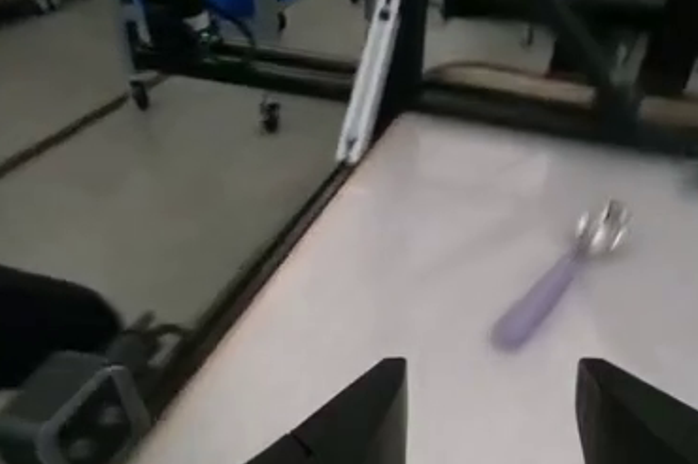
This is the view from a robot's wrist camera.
<question>Is the right half of the image free of the silver spoon at x=602, y=229?</question>
<answer>no</answer>
<question>Which is nearer to bumping into the top border of the picture: the lilac handle at x=514, y=331 or the silver spoon at x=602, y=229?</question>
<answer>the silver spoon</answer>
